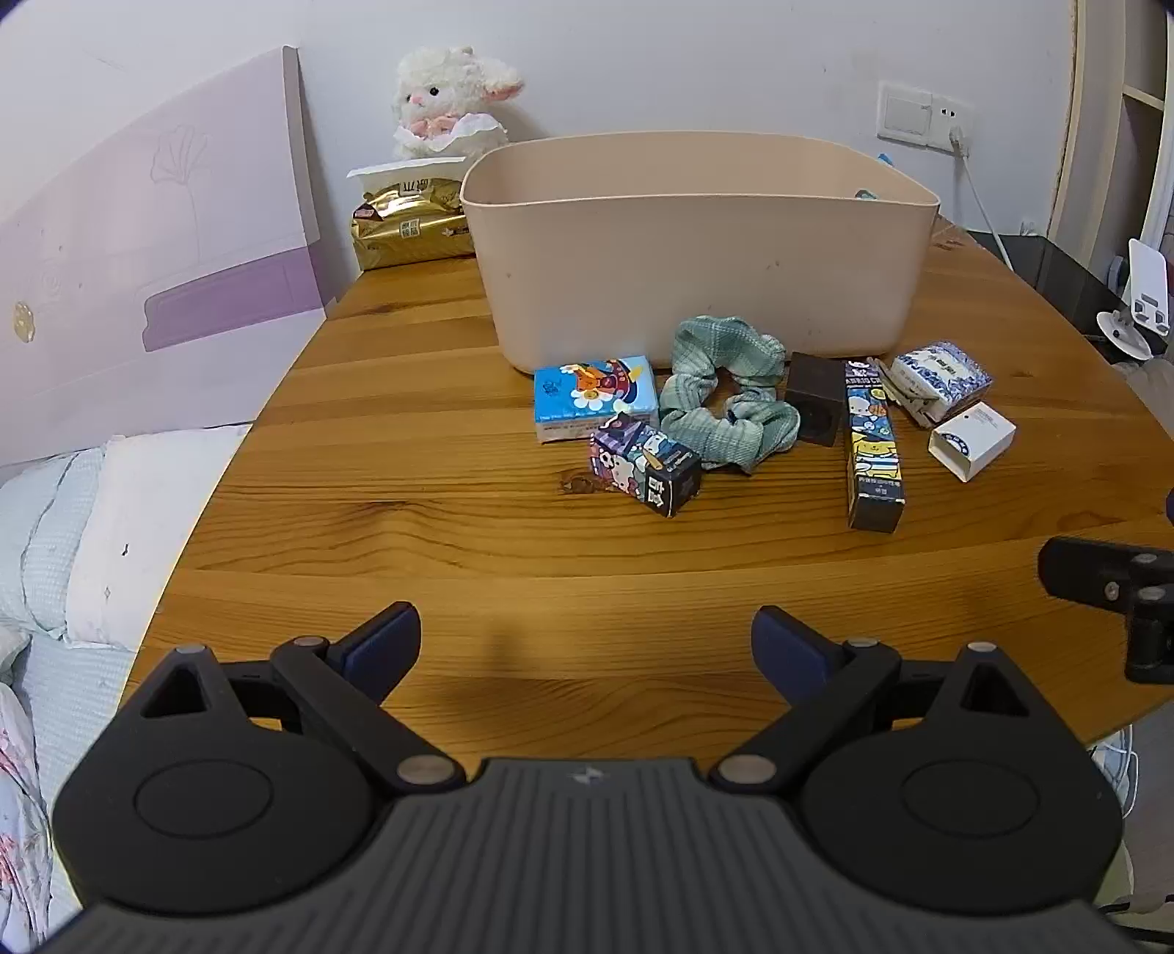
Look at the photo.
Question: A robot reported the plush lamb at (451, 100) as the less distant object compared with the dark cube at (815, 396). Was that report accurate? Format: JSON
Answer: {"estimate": "no"}

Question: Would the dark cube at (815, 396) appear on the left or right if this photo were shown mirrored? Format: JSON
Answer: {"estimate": "left"}

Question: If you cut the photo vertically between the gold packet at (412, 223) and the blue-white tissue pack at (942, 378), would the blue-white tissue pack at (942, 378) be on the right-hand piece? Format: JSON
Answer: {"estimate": "yes"}

